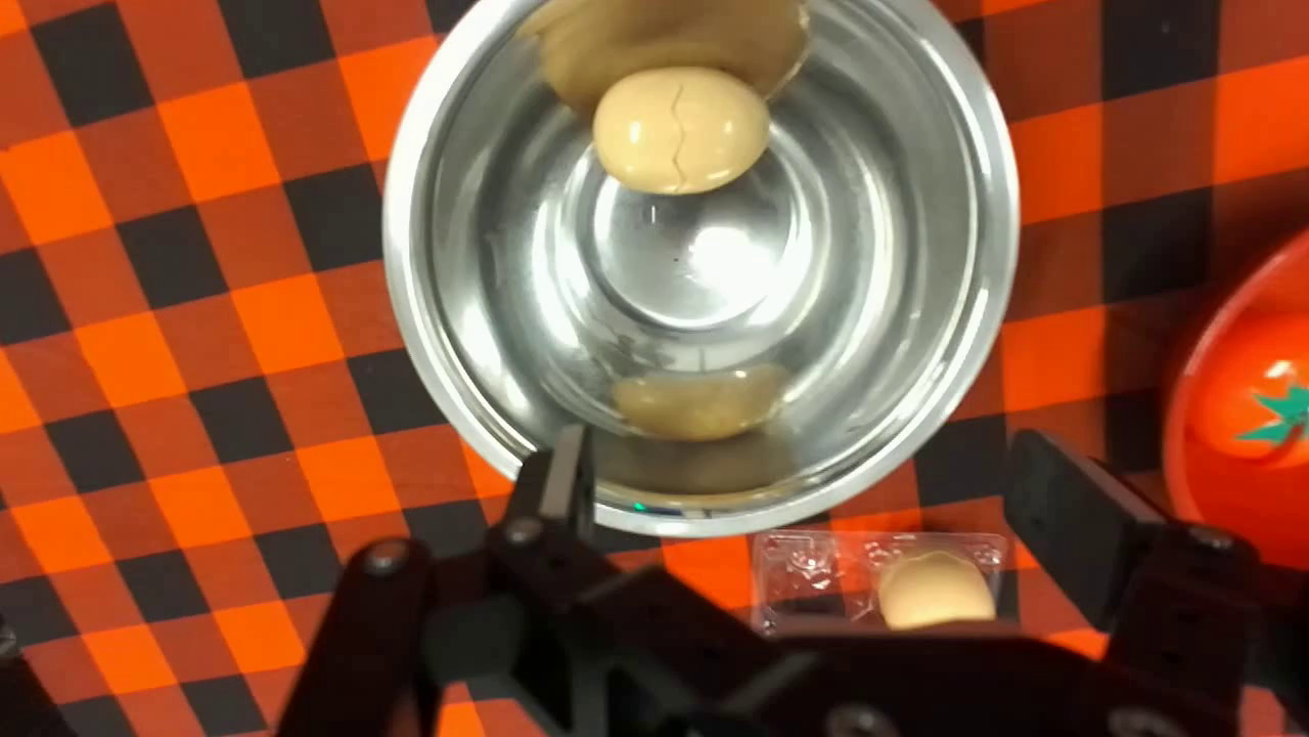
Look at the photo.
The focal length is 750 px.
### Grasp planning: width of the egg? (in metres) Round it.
about 0.04 metres

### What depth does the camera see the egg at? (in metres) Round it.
about 0.26 metres

